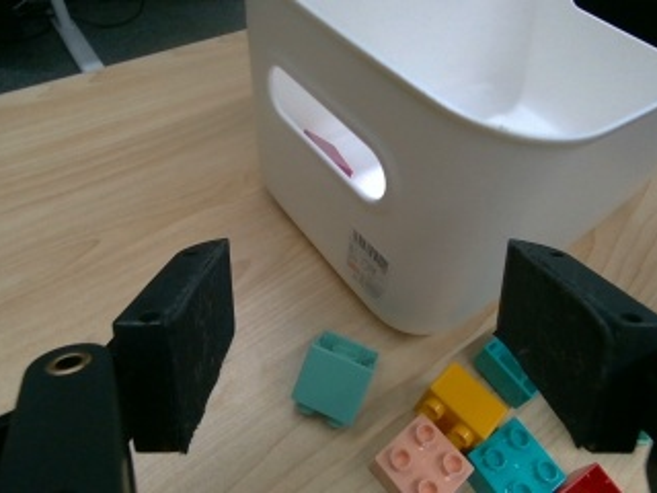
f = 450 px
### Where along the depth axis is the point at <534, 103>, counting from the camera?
approximately 370 mm

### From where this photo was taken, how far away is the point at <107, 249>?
approximately 264 mm

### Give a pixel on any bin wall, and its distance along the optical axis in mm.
<462, 204>, 151 mm

